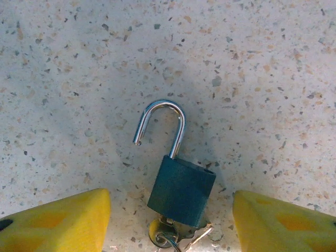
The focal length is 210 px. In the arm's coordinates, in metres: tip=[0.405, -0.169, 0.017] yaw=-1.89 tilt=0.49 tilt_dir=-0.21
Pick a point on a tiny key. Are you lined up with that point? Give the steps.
Tiny key: at (159, 233)
Spot straight below the gripper: (170, 200)
Offset right in the picture: about -0.005 m
Offset up in the picture: about -0.015 m
Picture right, in the arm's axes = (cos(yaw), sin(yaw)) = (cos(-1.89), sin(-1.89)) = (-0.314, -0.949)
Picture up, in the arm's axes = (-sin(yaw), cos(yaw)) = (0.949, -0.314)
Move = offset right * picture right + offset up * picture up = -0.005 * (-0.314, -0.949) + (-0.015) * (0.949, -0.314) = (-0.013, 0.009) m
New position = tip + move = (0.405, -0.169) + (-0.013, 0.009) = (0.392, -0.160) m
Length of the move = sqrt((-0.013)^2 + 0.009^2) = 0.016 m
Lined up (within 0.02 m)? 0.016 < 0.02, so yes
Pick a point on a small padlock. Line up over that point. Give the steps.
Small padlock: at (181, 189)
Spot straight below the gripper: (170, 200)
Offset right in the picture: about 0.004 m
Offset up in the picture: about 0.007 m
Picture right, in the arm's axes = (cos(yaw), sin(yaw)) = (cos(-1.89), sin(-1.89)) = (-0.314, -0.949)
Picture up, in the arm's axes = (-sin(yaw), cos(yaw)) = (0.949, -0.314)
Move = offset right * picture right + offset up * picture up = 0.004 * (-0.314, -0.949) + 0.007 * (0.949, -0.314) = (0.005, -0.006) m
New position = tip + move = (0.405, -0.169) + (0.005, -0.006) = (0.410, -0.175) m
Length of the move = sqrt(0.005^2 + (-0.006)^2) = 0.008 m
Lined up already (within 0.02 m)? 0.008 < 0.02, so yes
